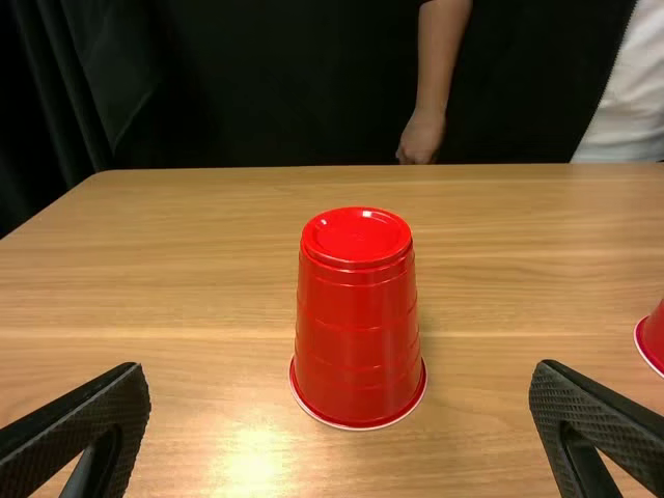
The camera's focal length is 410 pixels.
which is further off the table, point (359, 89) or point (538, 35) point (538, 35)
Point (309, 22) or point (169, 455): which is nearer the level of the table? point (169, 455)
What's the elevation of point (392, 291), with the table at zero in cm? 9.2
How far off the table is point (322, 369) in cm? 4.1
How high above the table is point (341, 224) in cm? 11.3
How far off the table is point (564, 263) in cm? 0.0
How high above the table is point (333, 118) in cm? 5.3
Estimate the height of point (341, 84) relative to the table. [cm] 10.4
